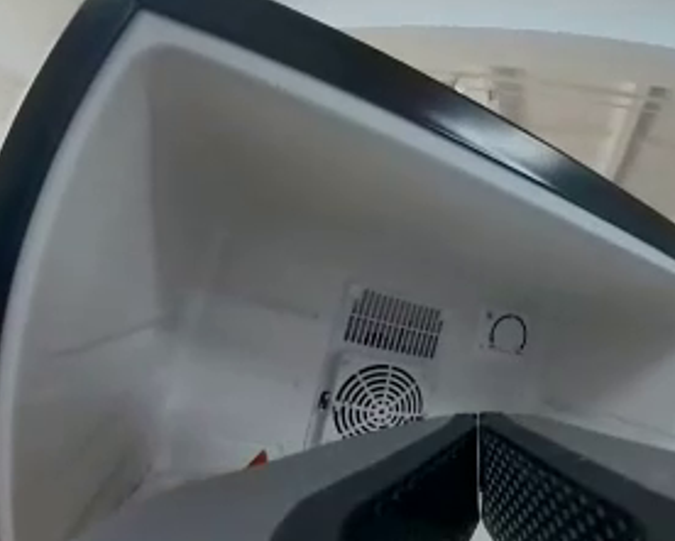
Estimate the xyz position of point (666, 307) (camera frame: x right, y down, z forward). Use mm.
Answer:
(215, 31, 183)

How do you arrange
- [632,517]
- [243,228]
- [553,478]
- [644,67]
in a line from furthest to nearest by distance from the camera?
[644,67] > [243,228] > [553,478] > [632,517]

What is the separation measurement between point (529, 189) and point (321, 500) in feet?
0.402

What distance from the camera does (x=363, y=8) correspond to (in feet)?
4.428

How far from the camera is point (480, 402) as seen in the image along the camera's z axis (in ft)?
1.129

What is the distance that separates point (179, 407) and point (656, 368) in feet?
1.265

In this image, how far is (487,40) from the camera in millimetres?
1067

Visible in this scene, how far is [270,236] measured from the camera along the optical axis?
318mm

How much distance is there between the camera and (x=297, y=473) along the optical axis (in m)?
0.081

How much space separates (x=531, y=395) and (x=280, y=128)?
0.359m

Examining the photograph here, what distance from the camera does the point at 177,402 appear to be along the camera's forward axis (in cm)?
30.9

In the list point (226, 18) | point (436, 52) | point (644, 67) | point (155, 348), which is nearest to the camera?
point (226, 18)

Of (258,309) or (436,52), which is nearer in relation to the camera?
(258,309)

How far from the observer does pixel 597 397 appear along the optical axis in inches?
10.53

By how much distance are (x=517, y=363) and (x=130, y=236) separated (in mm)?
346

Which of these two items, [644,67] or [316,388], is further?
[644,67]

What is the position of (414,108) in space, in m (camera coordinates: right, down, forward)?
(0.024, -0.055, 0.119)

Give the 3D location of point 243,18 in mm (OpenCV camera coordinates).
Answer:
(-35, -79, 110)

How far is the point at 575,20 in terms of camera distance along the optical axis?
34.38 inches

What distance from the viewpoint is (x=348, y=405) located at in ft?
1.055

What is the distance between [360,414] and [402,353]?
6.5 cm

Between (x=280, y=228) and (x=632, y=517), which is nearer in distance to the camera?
(x=632, y=517)

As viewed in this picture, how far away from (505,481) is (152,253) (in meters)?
0.192
